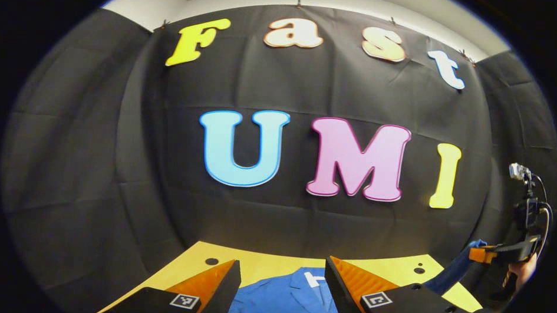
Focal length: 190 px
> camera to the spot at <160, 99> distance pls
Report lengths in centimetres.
Looks like 70.1 centimetres.
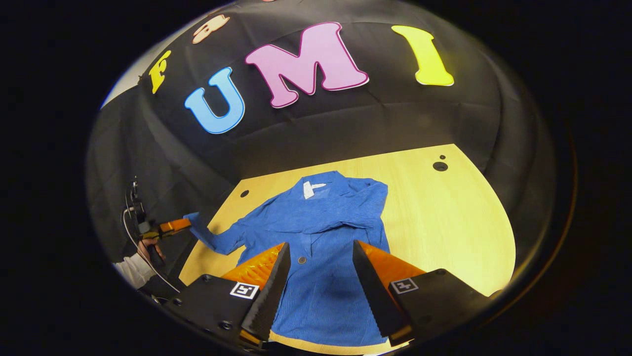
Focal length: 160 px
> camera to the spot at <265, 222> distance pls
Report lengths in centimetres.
Looks like 51.1 centimetres.
